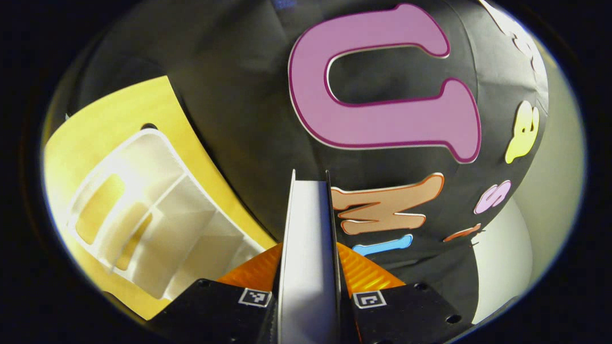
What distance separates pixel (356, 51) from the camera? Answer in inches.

9.1 inches

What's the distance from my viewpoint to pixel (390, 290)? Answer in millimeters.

63 millimeters

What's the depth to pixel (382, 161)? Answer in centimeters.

35.8 centimeters

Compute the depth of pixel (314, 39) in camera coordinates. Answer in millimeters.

233 millimeters

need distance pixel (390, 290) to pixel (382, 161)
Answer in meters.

0.331 meters

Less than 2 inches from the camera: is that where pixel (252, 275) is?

nope

